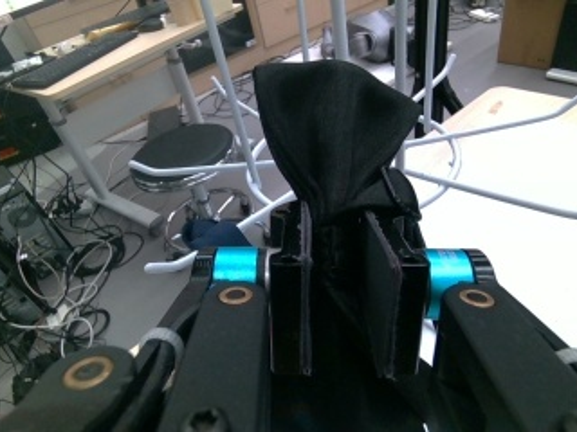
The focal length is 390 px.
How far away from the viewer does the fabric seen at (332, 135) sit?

around 0.084m

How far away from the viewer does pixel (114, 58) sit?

around 1.209m

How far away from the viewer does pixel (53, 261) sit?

around 1.464m

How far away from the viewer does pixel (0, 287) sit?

around 1.224m

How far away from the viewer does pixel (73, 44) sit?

around 1.391m

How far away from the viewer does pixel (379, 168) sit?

around 0.088m

